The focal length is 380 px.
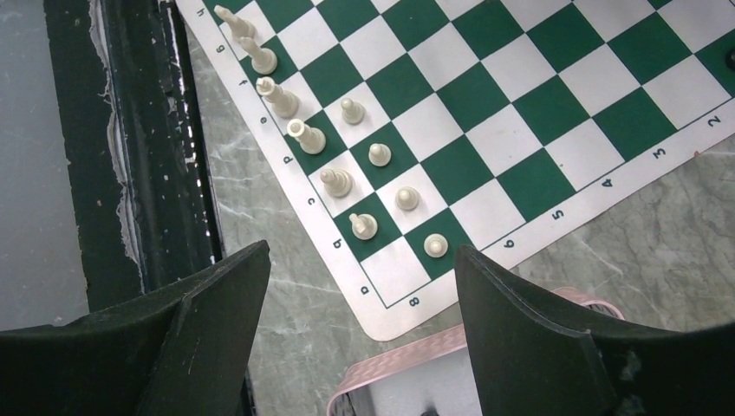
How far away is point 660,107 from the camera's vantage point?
241 millimetres

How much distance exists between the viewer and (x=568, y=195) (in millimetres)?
246

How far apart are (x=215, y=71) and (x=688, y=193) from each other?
348 millimetres

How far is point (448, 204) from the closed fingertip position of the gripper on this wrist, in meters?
0.125

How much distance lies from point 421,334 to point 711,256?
0.187 meters

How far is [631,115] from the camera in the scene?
24.4 cm

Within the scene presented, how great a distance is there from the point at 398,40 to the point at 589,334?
0.846 feet

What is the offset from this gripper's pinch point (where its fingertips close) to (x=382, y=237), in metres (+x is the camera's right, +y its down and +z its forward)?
(0.012, 0.003, 0.116)

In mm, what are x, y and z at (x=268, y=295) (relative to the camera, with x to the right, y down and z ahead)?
(-78, 66, 278)

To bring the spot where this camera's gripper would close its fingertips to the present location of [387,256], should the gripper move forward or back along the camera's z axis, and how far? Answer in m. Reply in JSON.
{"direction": "forward", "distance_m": 0.114}

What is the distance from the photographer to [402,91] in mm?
271

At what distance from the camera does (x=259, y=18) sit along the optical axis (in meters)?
0.297

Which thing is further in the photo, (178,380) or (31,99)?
(31,99)

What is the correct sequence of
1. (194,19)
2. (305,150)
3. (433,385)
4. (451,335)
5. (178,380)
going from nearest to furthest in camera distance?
(178,380)
(451,335)
(433,385)
(305,150)
(194,19)

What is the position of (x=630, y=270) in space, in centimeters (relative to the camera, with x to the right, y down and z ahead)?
(16.3, 4.1, 23.7)

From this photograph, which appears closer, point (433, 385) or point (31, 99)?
point (433, 385)

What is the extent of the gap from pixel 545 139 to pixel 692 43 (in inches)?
4.32

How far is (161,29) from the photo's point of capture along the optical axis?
0.313 m

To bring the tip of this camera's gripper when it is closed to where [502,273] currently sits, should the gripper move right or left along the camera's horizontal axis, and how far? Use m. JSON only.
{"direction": "right", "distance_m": 0.043}

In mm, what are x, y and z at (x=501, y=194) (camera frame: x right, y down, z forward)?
(86, -8, 253)

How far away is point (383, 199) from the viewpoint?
26.7cm

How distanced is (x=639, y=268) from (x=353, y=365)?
19.7 centimetres

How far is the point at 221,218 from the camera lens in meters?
0.290

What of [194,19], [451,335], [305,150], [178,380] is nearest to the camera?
[178,380]

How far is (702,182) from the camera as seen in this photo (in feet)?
0.769

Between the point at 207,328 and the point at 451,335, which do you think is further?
the point at 451,335

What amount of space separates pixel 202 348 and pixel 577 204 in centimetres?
23.5
